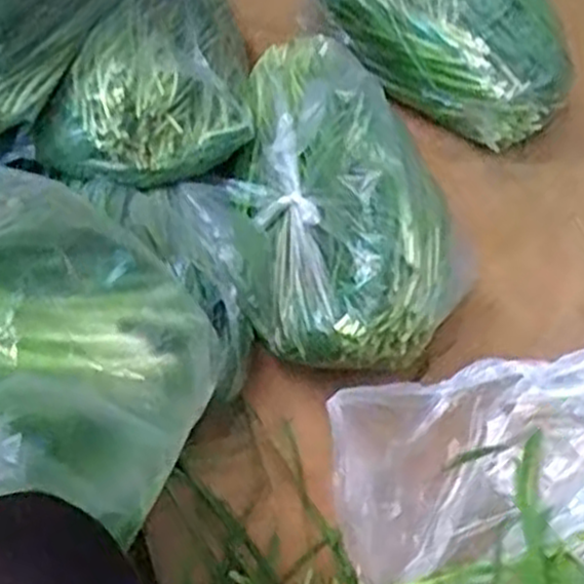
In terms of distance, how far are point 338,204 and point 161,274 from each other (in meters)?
0.339

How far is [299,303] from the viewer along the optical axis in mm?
855

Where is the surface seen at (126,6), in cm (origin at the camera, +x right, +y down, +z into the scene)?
(-22.8, -39.4, 111.1)

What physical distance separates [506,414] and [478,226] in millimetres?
443

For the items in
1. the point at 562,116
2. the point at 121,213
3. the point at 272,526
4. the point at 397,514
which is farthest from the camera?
the point at 562,116

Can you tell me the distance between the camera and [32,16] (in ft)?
3.322

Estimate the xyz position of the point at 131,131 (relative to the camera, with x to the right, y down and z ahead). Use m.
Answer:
(-0.184, -0.184, 0.926)

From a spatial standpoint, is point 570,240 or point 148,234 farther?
point 570,240

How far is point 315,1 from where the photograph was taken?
1193 millimetres

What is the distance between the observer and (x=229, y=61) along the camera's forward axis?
1105 mm

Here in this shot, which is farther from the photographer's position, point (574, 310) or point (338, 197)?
point (574, 310)

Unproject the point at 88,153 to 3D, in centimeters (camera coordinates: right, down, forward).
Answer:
(-23.7, -16.2, 93.8)

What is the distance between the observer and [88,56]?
0.999 meters

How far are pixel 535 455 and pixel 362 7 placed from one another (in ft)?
2.576

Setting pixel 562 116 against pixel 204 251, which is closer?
pixel 204 251

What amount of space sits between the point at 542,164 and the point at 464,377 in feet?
2.025

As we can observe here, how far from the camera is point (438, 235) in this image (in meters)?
0.887

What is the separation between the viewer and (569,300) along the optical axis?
3.178 feet

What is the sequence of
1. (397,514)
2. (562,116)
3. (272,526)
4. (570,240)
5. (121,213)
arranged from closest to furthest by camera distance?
1. (397,514)
2. (272,526)
3. (121,213)
4. (570,240)
5. (562,116)

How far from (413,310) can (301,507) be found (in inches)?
8.86

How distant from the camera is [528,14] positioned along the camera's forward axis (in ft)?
3.461

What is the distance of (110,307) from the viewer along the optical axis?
0.522 meters

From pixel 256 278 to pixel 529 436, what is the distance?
0.383m
